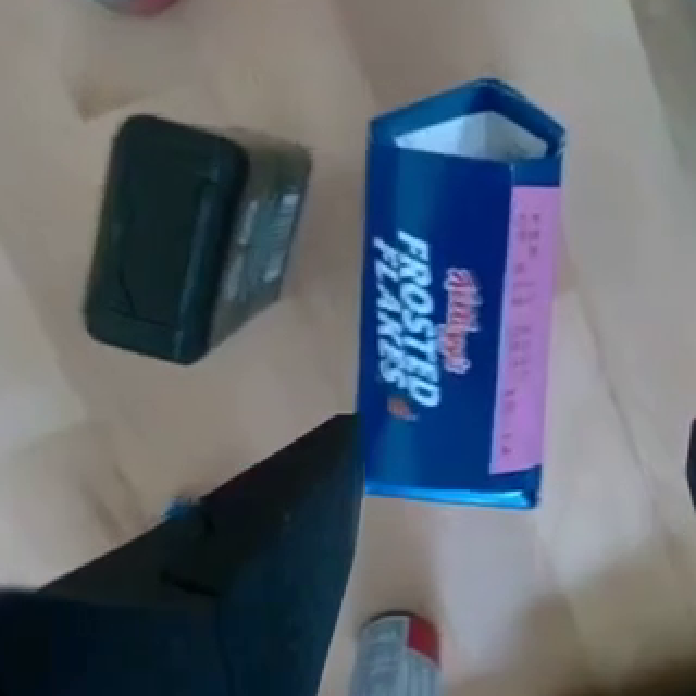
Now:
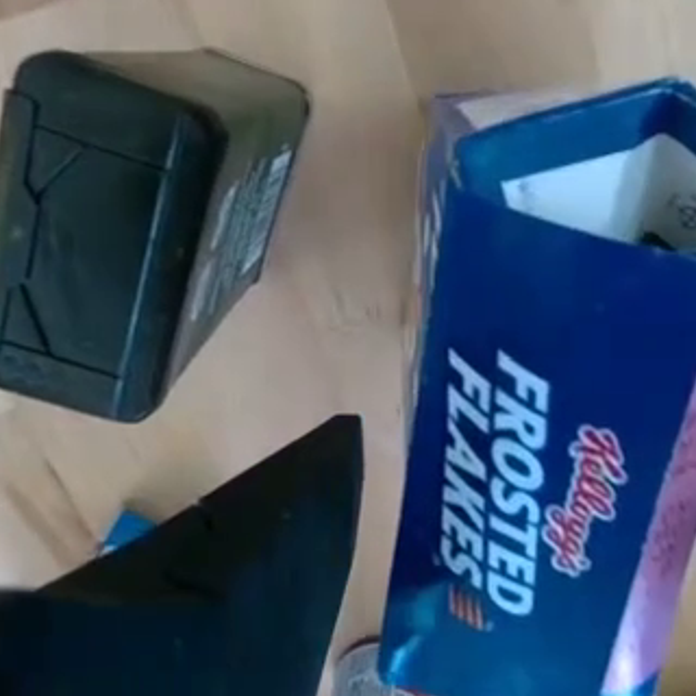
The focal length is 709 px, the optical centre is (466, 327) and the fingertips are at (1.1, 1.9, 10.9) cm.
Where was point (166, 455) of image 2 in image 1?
[207, 453]
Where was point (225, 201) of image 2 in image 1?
[249, 209]
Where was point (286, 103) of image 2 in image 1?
[292, 153]
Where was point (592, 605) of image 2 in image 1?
[475, 396]
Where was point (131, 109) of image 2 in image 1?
[190, 145]
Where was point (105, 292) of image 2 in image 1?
[170, 267]
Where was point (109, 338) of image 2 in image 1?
[172, 299]
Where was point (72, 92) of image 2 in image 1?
[153, 136]
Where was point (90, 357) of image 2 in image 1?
[160, 316]
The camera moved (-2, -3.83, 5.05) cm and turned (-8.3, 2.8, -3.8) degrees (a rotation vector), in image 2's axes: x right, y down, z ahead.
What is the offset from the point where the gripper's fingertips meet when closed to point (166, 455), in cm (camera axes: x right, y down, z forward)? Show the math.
In image 1: (207, 453)
Lens distortion: small
With the camera's turn undone = (207, 453) rotated by (8.3, -2.8, 3.8) degrees = (166, 332)
Parallax in y = 332 - 455 = -123 px
Pixels from centre = 332 - 327 = 5 px
Depth = (focal length * move down - pixels from centre * move ahead) / parallax = (709 * (-3.83) - 5 * 5.05) / (-123) = (-2715.47 - 25.25) / (-123) = -2740.72 / (-123) = 22.3 cm
Right of the camera = (x - centre x) * depth / focal length = (166 - 466) * 22.3 / 709 = -9.4 cm
Down from the camera = (y - centre y) * depth / focal length = (455 - 327) * 22.3 / 709 = 4.0 cm
Offset = (right, down, depth) - fingertips = (-9.4, 4.0, 22.3) - (1.1, 1.9, 10.9) = (-10.5, 2.1, 11.4) cm
If I closed now, would that point be between the fingertips? no
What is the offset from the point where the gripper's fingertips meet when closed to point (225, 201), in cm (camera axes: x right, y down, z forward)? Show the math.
In image 1: (249, 209)
Lens distortion: small
With the camera's turn undone = (249, 209) rotated by (8.3, -2.8, 3.8) degrees = (214, 81)
Parallax in y = 81 - 201 = -120 px
Pixels from centre = 81 - 327 = -246 px
Depth = (focal length * move down - pixels from centre * move ahead) / parallax = (709 * (-3.83) - (-246) * 5.05) / (-120) = (-2715.47 - (-1242.3)) / (-120) = -1473.17 / (-120) = 12.3 cm
Right of the camera = (x - centre x) * depth / focal length = (225 - 466) * 12.3 / 709 = -4.2 cm
Down from the camera = (y - centre y) * depth / focal length = (201 - 327) * 12.3 / 709 = -2.2 cm
Offset = (right, down, depth) - fingertips = (-4.2, -2.2, 12.3) - (1.1, 1.9, 10.9) = (-5.3, -4.1, 1.4) cm
If I closed now, would that point be between the fingertips? no
